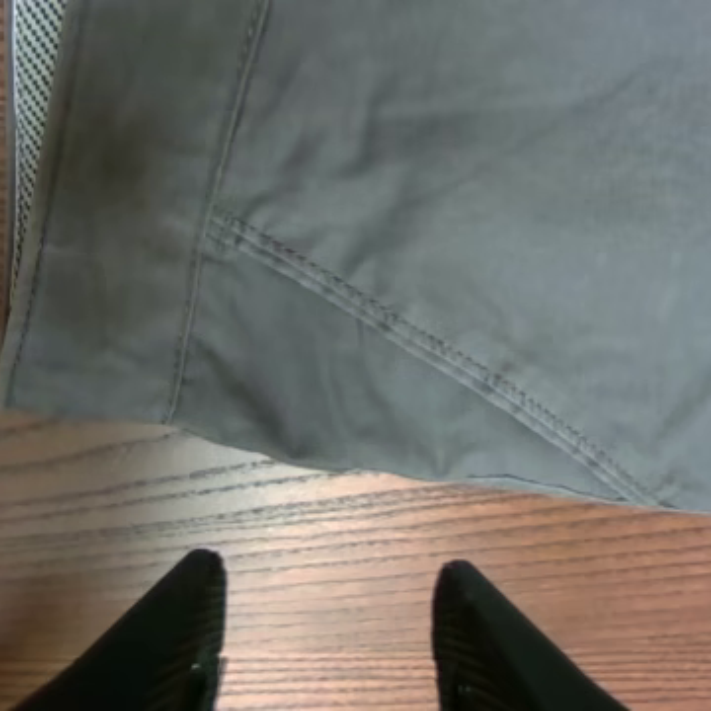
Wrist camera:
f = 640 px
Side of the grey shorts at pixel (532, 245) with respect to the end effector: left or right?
Right
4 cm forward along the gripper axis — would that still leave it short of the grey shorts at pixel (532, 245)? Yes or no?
Yes
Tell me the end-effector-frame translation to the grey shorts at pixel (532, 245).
Right: 5.3 cm / up: 2.4 cm / forward: 9.5 cm
